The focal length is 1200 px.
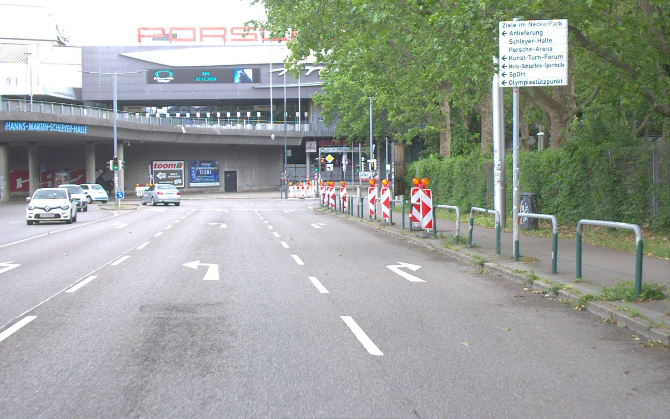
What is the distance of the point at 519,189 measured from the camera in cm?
3955

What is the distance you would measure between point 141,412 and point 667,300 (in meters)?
8.26

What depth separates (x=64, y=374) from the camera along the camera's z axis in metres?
9.34

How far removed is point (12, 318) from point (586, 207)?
67.7ft

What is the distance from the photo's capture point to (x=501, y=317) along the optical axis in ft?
45.5

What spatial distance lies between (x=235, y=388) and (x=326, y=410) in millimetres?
1044

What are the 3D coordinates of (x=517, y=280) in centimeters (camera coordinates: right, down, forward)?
(299, 121, 1936)

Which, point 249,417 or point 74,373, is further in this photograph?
point 74,373

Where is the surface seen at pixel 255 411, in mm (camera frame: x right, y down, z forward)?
(-518, 1365, 7982)

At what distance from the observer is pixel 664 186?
84.5 feet

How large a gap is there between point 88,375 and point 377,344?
2.97 m

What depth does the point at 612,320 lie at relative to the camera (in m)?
13.7

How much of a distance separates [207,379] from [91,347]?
6.62 feet

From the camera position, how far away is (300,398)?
332 inches

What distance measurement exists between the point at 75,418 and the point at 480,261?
16191 millimetres

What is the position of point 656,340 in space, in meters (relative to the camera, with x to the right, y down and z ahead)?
(3.22, 1.34, 11.89)

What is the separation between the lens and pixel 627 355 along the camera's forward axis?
1081cm

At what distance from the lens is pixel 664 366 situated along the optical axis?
10.3 metres

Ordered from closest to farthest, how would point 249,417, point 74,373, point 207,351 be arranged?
point 249,417, point 74,373, point 207,351

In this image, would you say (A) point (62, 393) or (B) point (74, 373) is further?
(B) point (74, 373)

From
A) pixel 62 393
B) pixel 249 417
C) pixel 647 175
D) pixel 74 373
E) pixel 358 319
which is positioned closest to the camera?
pixel 249 417

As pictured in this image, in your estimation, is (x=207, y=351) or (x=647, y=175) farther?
(x=647, y=175)

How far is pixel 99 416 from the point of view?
7.71 m
